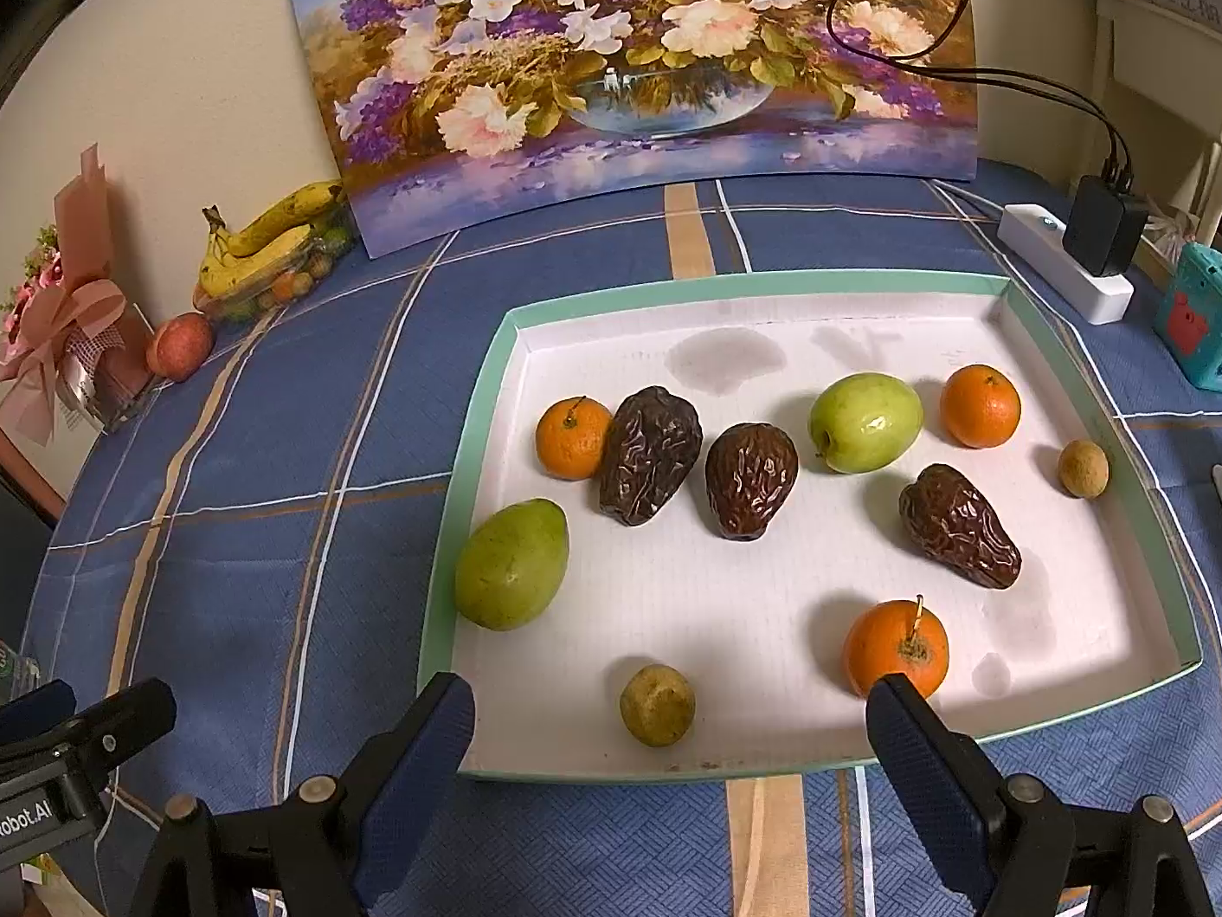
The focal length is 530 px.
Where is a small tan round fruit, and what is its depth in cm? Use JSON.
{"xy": [657, 702], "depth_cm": 15.9}
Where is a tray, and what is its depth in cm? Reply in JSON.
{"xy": [1094, 624], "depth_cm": 16.3}
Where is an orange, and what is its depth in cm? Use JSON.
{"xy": [979, 405], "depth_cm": 19.2}
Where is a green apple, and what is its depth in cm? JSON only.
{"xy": [868, 416], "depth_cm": 18.7}
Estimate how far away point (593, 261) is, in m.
0.321
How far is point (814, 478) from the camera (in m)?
0.215
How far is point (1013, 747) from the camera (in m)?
0.149
